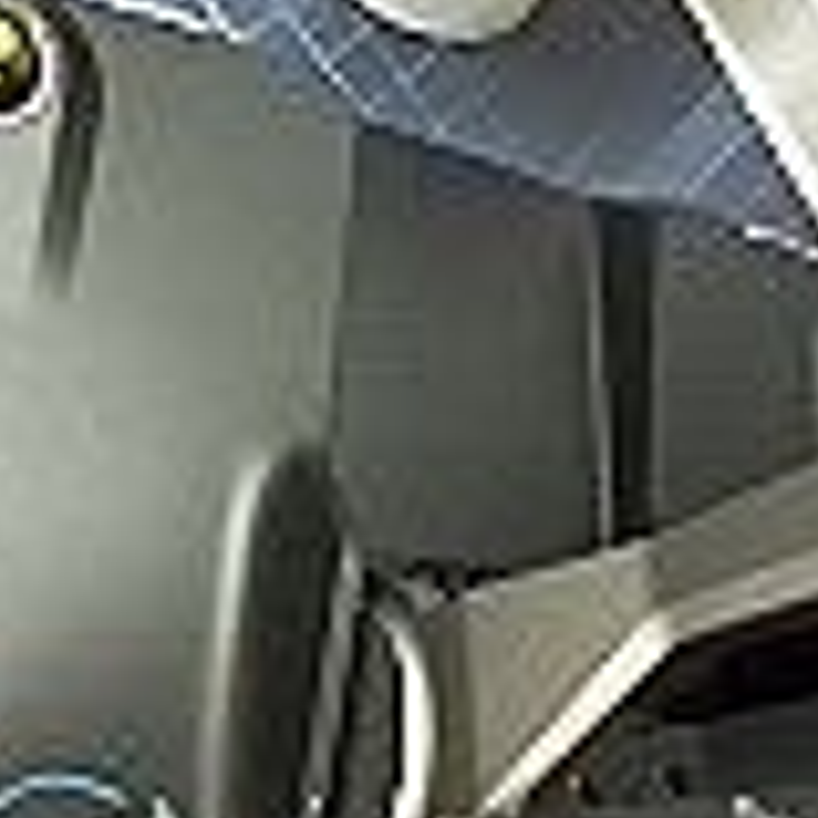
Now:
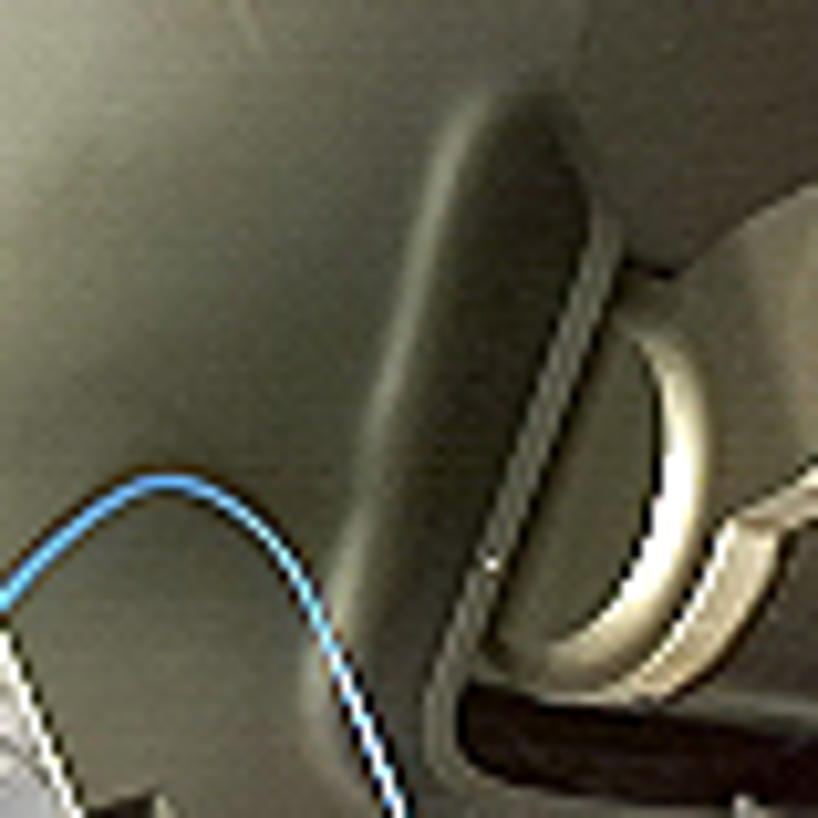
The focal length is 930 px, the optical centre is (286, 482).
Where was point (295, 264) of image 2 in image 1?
[140, 601]
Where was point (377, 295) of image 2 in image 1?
[204, 616]
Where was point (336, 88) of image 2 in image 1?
[158, 478]
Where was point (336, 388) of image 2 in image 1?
[181, 688]
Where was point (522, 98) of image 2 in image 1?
[291, 468]
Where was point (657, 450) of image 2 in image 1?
[403, 705]
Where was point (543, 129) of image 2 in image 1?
[307, 488]
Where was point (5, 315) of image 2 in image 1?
out of view
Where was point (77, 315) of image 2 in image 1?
out of view
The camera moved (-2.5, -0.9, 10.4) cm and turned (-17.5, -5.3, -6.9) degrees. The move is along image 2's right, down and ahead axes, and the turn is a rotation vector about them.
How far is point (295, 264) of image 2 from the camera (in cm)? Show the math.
Match in image 1: (140, 601)
Lens distortion: small
With the camera's turn undone = (140, 601) rotated by (17.5, 5.3, 6.9) degrees = (231, 302)
Disparity in x = 231 − 295 = -64 px
Pixels from centre = 231 − 286 = -55 px
Depth = (focal length × move right − pixels from centre × move ahead) / disparity = (930 × (-2.5) − (-55) × 10.4) / (-64) = (-2325 − (-572)) / (-64) = -1753 / (-64) = 27.4 cm
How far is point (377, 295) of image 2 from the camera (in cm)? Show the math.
Match in image 1: (204, 616)
Lens distortion: small
With the camera's turn undone = (204, 616) rotated by (17.5, 5.3, 6.9) degrees = (292, 325)
Disparity in x = 292 − 377 = -85 px
Pixels from centre = 292 − 286 = 6 px
Depth = (focal length × move right − pixels from centre × move ahead) / disparity = (930 × (-2.5) − 6 × 10.4) / (-85) = (-2325 − 62.4) / (-85) = -2387.4 / (-85) = 28.1 cm
